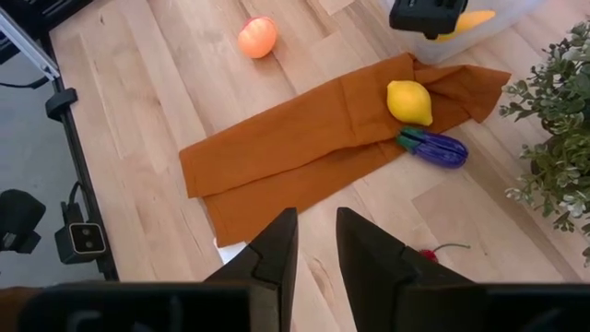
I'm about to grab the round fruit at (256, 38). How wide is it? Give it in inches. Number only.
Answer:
1.8
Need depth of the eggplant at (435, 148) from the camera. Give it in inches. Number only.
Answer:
12.6
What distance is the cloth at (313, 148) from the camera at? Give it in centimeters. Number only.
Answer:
36.7
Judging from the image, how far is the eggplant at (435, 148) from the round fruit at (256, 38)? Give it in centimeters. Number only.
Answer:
26.1
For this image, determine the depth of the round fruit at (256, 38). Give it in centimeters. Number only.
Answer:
39.1
